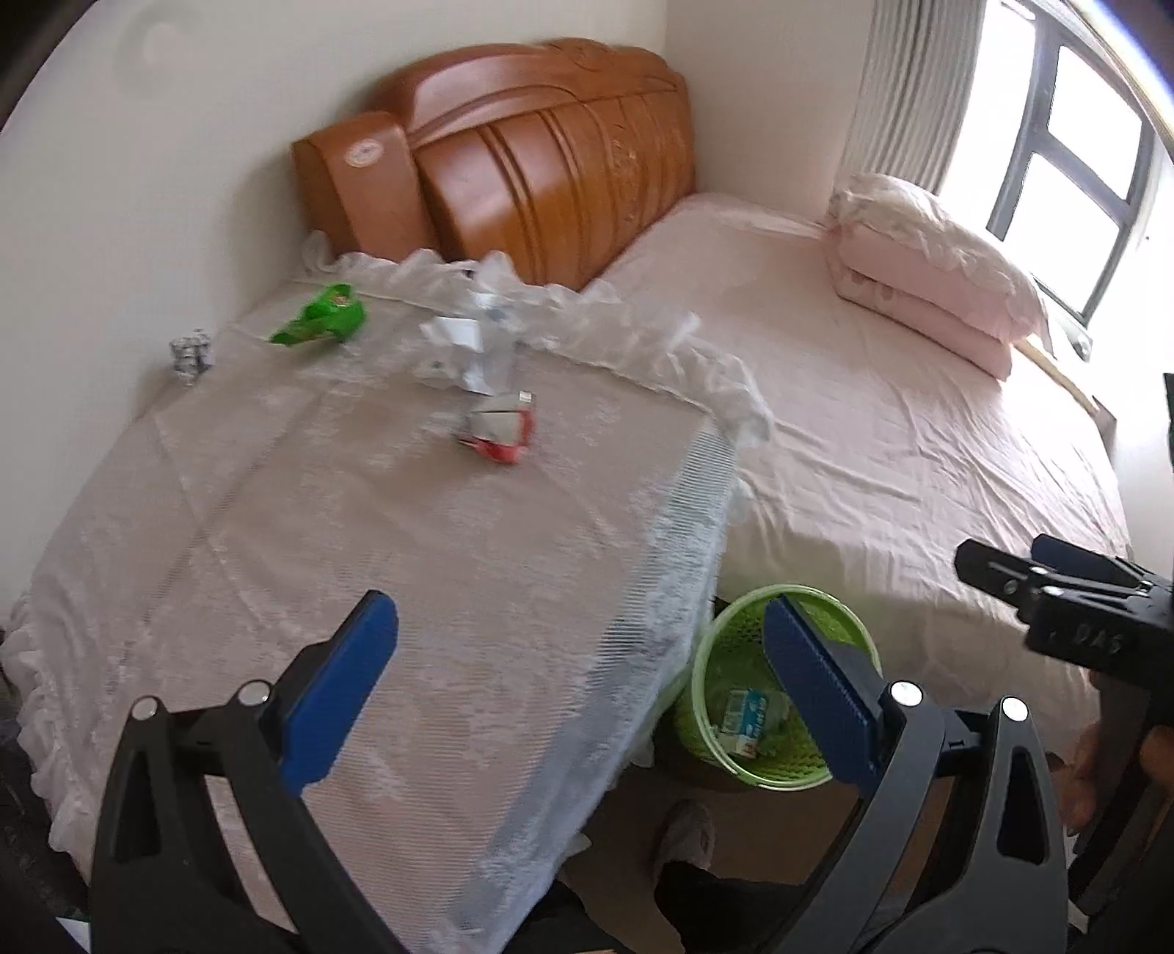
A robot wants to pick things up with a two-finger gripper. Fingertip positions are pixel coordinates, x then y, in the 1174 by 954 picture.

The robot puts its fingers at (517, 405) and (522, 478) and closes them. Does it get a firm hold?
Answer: Yes

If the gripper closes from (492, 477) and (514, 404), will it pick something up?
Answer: Yes

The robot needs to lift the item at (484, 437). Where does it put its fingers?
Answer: [[441, 450], [564, 450]]

